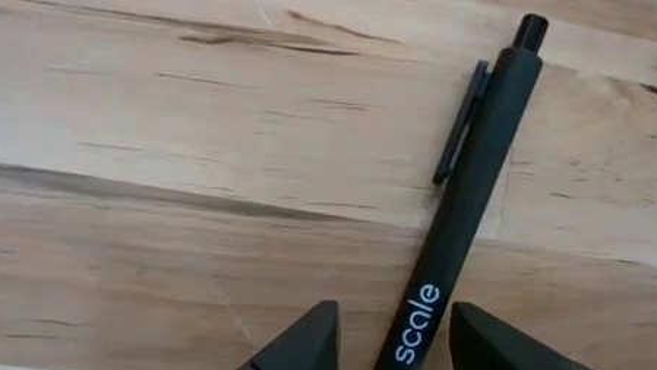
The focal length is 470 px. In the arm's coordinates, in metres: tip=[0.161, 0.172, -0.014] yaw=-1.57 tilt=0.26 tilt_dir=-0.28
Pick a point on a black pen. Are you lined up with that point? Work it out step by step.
Black pen: at (501, 87)
Spot straight below the gripper: (401, 320)
Gap right in the image ~ 0.021 m
Gap up in the image ~ 0.052 m
Image right, in the arm's axes = (cos(yaw), sin(yaw)) = (cos(-1.57), sin(-1.57)) = (0.001, -1.000)
Image up, in the arm's axes = (-sin(yaw), cos(yaw)) = (1.000, 0.001)
Move = gap right * image right + gap up * image up = 0.021 * (0.001, -1.000) + 0.052 * (1.000, 0.001) = (0.052, -0.021) m
Target = tip + move = (0.161, 0.172) + (0.052, -0.021) = (0.213, 0.151) m
Distance to move = sqrt(0.052**2 + (-0.021)**2) = 0.056 m
Lined up (within 0.02 m)? 0.056 >= 0.02, so no
